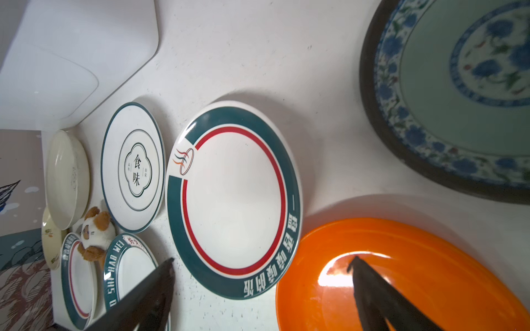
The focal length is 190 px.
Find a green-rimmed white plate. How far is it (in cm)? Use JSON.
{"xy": [133, 159], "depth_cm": 29.5}
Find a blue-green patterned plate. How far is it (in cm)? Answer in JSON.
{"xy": [446, 58], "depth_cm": 11.8}
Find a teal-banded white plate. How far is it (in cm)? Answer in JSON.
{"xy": [234, 191], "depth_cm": 20.3}
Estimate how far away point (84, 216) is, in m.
0.39
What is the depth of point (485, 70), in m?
0.11
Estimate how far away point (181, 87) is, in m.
0.24
